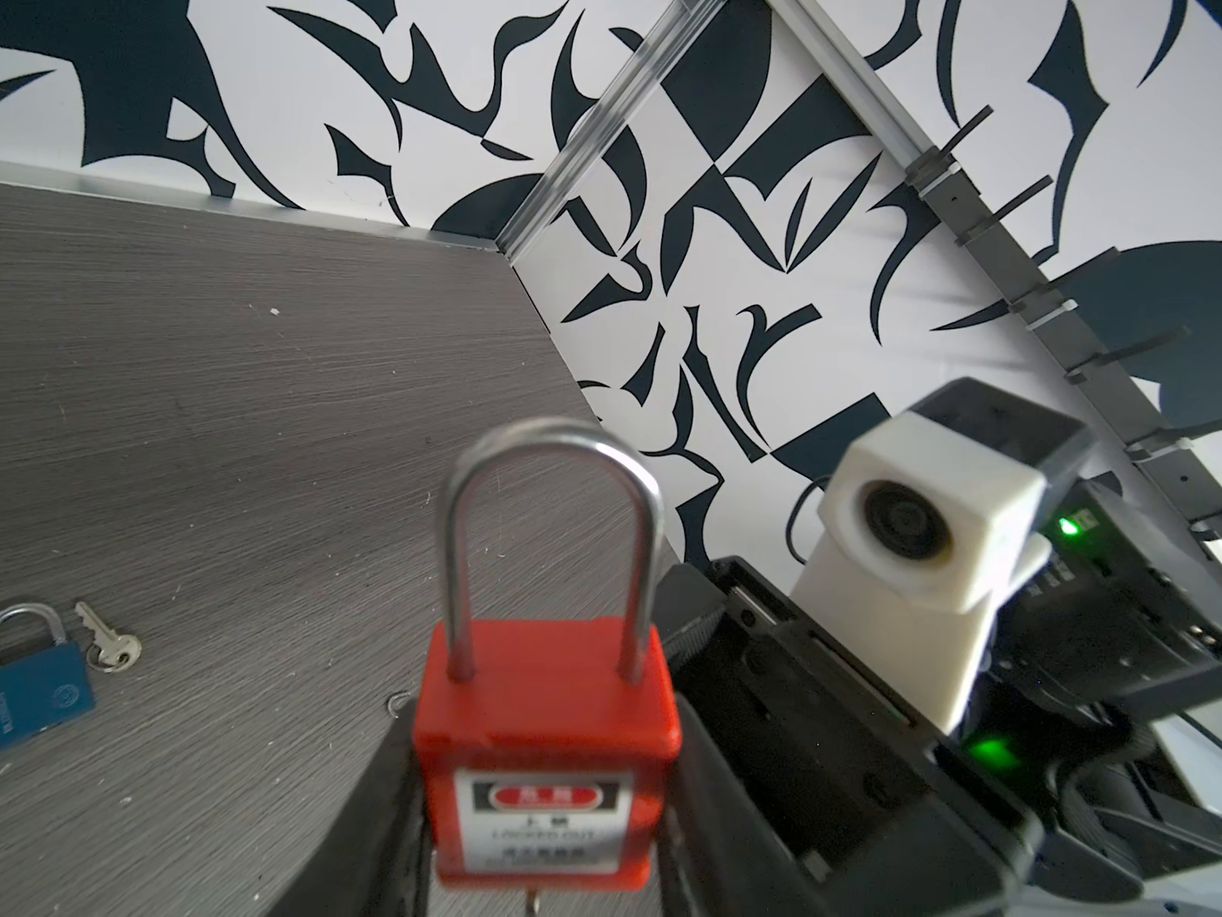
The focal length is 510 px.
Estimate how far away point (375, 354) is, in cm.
52.7
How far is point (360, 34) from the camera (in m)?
0.47
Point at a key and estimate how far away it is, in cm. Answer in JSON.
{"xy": [116, 647], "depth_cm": 28.4}
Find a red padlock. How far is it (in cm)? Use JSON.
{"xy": [548, 740], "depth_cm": 7.3}
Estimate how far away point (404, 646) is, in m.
0.39
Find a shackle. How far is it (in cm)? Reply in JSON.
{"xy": [40, 609], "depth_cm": 26.9}
